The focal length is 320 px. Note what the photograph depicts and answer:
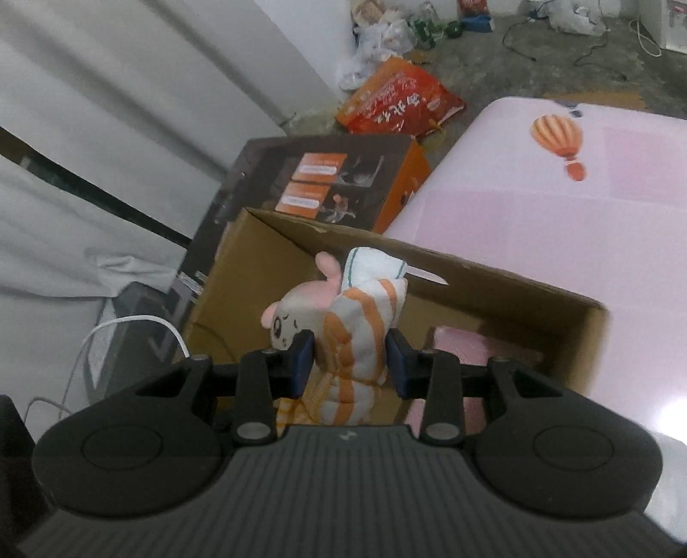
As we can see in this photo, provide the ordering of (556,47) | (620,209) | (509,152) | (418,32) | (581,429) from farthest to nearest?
(418,32)
(556,47)
(509,152)
(620,209)
(581,429)

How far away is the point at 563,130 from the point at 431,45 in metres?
1.292

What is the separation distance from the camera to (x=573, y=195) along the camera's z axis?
27.2 cm

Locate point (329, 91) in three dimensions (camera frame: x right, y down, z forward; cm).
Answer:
(-8.4, -81.3, 126.2)

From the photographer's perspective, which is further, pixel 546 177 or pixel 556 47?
pixel 556 47

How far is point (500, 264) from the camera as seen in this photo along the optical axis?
0.291 meters

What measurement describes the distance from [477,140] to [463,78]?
0.995 m

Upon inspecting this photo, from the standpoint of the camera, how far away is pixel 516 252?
286 millimetres

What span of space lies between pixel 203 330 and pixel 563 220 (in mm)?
372

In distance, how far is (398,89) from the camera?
3.642ft

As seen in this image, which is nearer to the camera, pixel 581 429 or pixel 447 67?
pixel 581 429

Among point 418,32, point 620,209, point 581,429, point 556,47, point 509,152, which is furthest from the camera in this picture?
point 418,32

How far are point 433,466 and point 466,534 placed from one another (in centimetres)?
1.6

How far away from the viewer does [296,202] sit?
0.591m

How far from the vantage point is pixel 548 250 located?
26.9 cm

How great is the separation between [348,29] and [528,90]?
3.005 ft

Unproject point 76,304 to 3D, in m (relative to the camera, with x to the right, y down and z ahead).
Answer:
(-0.951, 0.106, 0.821)

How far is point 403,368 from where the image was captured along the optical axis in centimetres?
9.5

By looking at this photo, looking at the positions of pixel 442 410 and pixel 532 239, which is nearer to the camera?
pixel 442 410

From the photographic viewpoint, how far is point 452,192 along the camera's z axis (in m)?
0.356

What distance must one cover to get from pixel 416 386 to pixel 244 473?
5.8 cm

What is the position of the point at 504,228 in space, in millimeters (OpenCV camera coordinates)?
(161, -48, 303)

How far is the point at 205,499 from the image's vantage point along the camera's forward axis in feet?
0.128
